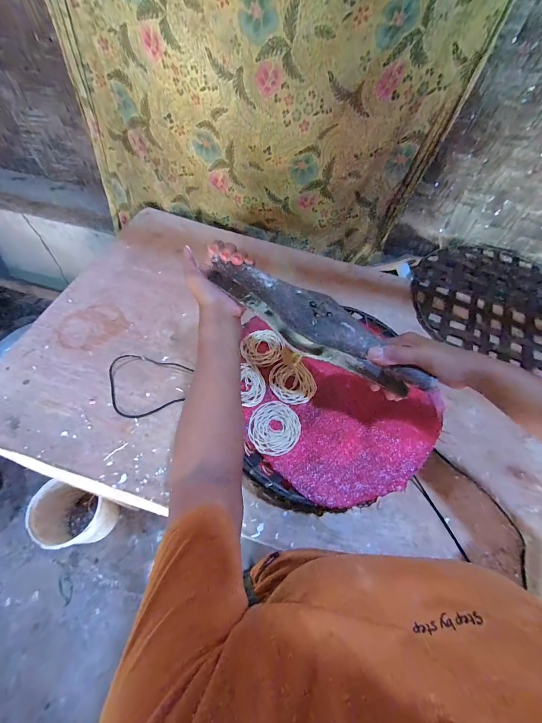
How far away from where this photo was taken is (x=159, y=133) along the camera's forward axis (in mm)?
737

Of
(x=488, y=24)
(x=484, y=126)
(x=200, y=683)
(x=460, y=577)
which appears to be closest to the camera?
(x=200, y=683)

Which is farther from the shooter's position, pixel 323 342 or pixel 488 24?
pixel 488 24

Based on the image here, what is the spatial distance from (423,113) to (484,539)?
75.7 centimetres

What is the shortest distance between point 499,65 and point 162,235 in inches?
29.58

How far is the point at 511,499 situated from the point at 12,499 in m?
1.823

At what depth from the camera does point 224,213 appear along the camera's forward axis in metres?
0.889

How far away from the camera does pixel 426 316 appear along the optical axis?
0.712m

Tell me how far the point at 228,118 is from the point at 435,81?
39.9 centimetres

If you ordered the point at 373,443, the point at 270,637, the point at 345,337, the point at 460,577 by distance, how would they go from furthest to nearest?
the point at 373,443
the point at 345,337
the point at 460,577
the point at 270,637

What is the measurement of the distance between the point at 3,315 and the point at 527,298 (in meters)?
1.615

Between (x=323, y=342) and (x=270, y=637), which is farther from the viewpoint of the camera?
(x=323, y=342)

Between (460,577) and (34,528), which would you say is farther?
(34,528)

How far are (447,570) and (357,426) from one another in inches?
8.24

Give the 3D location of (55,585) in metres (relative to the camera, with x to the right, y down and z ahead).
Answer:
(-0.833, 0.861, 1.195)

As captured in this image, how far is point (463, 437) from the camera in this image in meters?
0.572

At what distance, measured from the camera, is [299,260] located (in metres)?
0.772

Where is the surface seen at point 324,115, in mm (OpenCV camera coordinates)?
(104, -480, 610)

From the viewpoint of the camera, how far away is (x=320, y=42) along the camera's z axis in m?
0.533

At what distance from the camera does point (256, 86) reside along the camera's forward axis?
60.7 cm

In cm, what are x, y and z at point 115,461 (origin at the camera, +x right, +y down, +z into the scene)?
(-25.4, 16.2, 50.5)

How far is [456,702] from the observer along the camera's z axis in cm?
18.6

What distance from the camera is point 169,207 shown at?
2.828 ft
